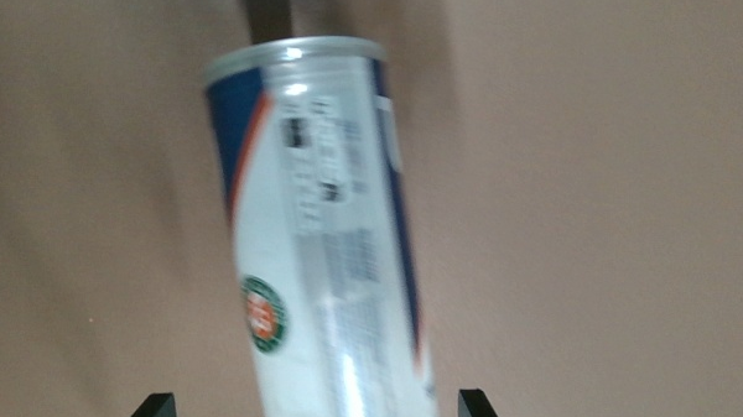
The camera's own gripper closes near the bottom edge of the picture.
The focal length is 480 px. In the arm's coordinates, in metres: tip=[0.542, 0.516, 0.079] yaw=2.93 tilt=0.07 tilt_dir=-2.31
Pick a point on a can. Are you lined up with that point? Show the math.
Can: at (301, 108)
Spot straight below the gripper: (318, 398)
Gap right in the image ~ -0.004 m
Gap up in the image ~ 0.097 m
Image right, in the arm's axes = (cos(yaw), sin(yaw)) = (cos(2.93), sin(2.93)) = (-0.978, 0.210)
Image up, in the arm's axes = (-sin(yaw), cos(yaw)) = (-0.210, -0.978)
Move = gap right * image right + gap up * image up = -0.004 * (-0.978, 0.210) + 0.097 * (-0.210, -0.978) = (-0.016, -0.096) m
New position = tip + move = (0.542, 0.516) + (-0.016, -0.096) = (0.526, 0.420) m
Length of the move = sqrt((-0.016)**2 + (-0.096)**2) = 0.097 m
Lined up (within 0.02 m)? 0.097 >= 0.02, so no
